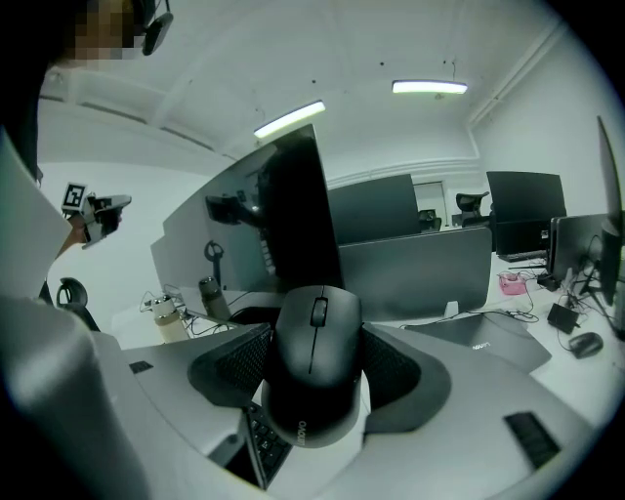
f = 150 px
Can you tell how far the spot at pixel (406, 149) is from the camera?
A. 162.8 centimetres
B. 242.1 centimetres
B
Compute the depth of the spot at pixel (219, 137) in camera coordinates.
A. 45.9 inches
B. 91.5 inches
B
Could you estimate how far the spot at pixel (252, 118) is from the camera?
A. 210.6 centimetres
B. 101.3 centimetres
A
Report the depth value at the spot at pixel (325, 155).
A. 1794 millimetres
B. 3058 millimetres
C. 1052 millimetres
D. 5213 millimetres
B
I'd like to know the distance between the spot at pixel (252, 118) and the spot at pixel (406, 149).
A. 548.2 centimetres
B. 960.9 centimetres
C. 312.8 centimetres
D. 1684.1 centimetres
C
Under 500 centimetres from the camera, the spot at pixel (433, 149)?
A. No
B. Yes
B
